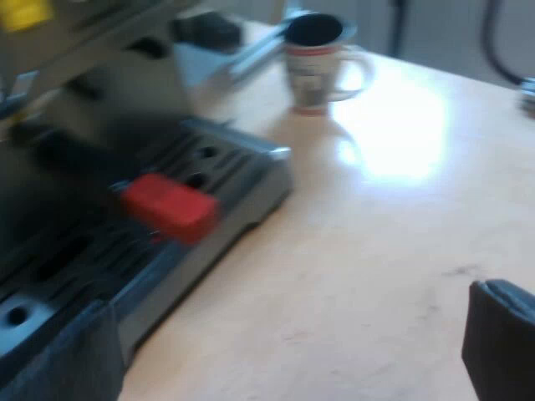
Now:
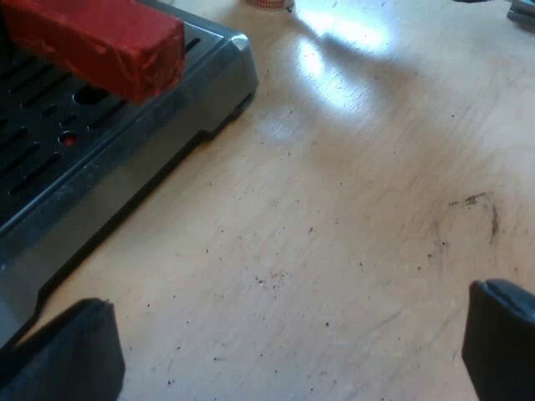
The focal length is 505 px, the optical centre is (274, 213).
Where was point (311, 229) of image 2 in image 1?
[329, 297]
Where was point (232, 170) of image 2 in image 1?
[272, 251]
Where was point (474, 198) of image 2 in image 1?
[465, 268]
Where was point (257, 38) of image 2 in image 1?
[298, 141]
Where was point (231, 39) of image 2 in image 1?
[270, 154]
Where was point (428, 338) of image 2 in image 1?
[414, 384]
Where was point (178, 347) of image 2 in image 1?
[224, 389]
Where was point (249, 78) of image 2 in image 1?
[286, 179]
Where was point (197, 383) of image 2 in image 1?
out of view
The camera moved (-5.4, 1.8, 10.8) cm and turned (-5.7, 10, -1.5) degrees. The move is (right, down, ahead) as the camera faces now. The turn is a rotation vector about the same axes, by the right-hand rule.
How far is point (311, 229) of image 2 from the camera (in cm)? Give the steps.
Same point in image 1: (329, 297)
Lens distortion: small
With the camera's turn undone = (329, 297) rotated by (5.7, -10, 1.5) degrees = (239, 246)
Disparity in x = 239 - 311 = -72 px
Pixels from centre = 239 - 274 = -35 px
Depth = (focal length × move right - pixels from centre × move ahead) / disparity = (505 × (-5.4) - (-35) × 10.8) / (-72) = (-2727 - (-378)) / (-72) = -2349 / (-72) = 32.6 cm
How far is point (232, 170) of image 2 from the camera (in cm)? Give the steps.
Same point in image 1: (272, 251)
Lens distortion: small
With the camera's turn undone = (272, 251) rotated by (5.7, -10, 1.5) degrees = (183, 200)
Disparity in x = 183 - 232 = -49 px
Pixels from centre = 183 - 274 = -91 px
Depth = (focal length × move right - pixels from centre × move ahead) / disparity = (505 × (-5.4) - (-91) × 10.8) / (-49) = (-2727 - (-982.8)) / (-49) = -1744.2 / (-49) = 35.6 cm
